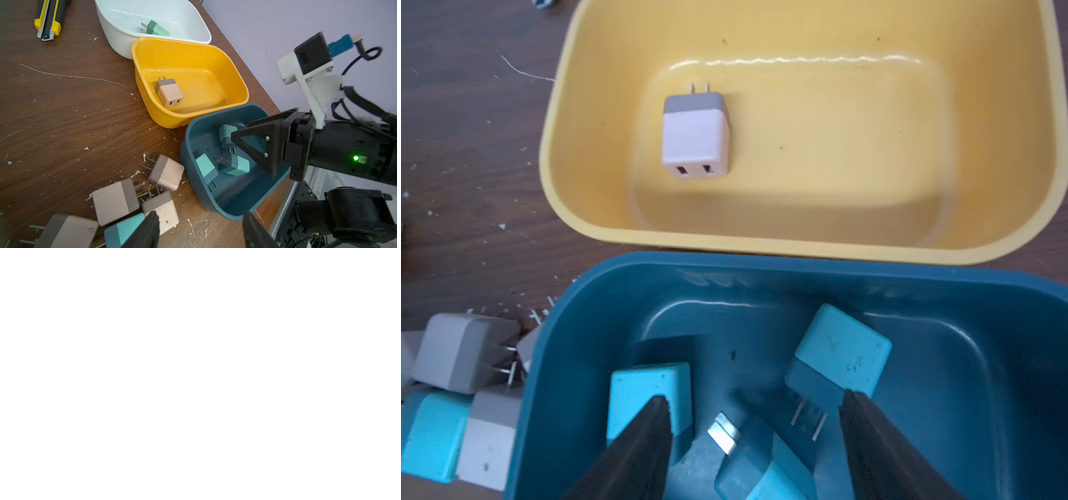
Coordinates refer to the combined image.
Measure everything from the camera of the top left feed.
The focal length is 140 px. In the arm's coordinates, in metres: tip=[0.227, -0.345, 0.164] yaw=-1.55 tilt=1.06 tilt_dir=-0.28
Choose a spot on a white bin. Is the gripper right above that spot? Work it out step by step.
White bin: pixel (120, 43)
Where the gripper would land: (154, 217)
Gap right in the image ≈ -0.111 m
Gap up in the image ≈ 0.267 m
Image right, in the arm's axes = (cos(yaw), sin(yaw)) = (cos(-1.55), sin(-1.55)) = (0.021, -1.000)
Image up, in the arm's axes = (-sin(yaw), cos(yaw)) = (1.000, 0.021)
Move = gap right × image right + gap up × image up = -0.111 × (0.021, -1.000) + 0.267 × (1.000, 0.021) = (0.265, 0.117) m
Target = tip + move = (0.227, -0.345) + (0.265, 0.117) = (0.492, -0.228) m
Distance to move = √(0.265² + 0.117²) = 0.290 m
Lined up (within 0.02 m)? 0.290 ≥ 0.02, so no
